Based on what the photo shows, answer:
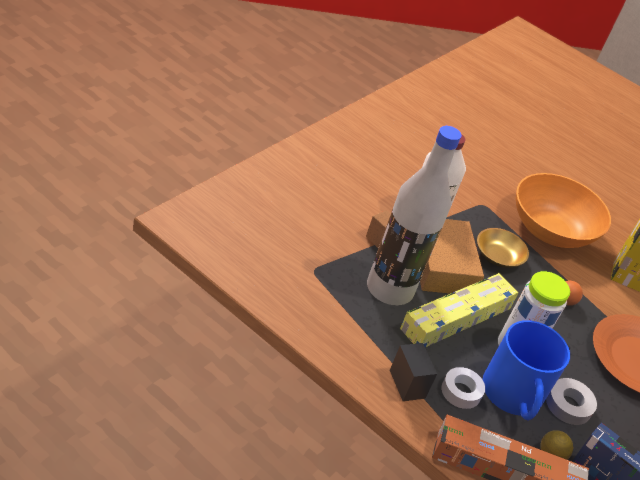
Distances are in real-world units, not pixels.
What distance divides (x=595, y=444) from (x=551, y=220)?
52.8cm

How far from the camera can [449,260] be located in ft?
4.674

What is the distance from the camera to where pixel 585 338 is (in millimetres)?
1430

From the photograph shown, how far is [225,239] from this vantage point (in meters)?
1.418

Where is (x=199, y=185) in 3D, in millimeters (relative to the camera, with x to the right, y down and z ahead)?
(-196, -89, 1496)

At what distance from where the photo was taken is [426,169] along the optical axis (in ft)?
4.117

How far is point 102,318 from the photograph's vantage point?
2.448 metres

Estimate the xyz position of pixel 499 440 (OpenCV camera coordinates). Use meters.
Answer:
(0.234, 0.261, 1.199)

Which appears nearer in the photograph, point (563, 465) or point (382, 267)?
point (563, 465)

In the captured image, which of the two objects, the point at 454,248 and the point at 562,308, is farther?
the point at 454,248

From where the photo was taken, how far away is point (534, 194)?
1635 millimetres

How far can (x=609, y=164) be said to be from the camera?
1.801 meters

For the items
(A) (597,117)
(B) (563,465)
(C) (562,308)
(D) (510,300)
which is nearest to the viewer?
(B) (563,465)

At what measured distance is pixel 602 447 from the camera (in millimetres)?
1187

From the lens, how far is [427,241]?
1307 millimetres

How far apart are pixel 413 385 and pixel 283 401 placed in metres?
1.180

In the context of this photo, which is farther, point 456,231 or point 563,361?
point 456,231

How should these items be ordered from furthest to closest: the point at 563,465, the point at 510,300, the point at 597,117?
the point at 597,117 → the point at 510,300 → the point at 563,465

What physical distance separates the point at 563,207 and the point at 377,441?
956 millimetres

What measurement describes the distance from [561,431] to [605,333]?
0.256m

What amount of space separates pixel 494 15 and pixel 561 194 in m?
2.532

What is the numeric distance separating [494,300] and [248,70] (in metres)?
2.248

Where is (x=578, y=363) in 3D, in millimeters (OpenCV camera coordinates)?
(390, 186, 1388)
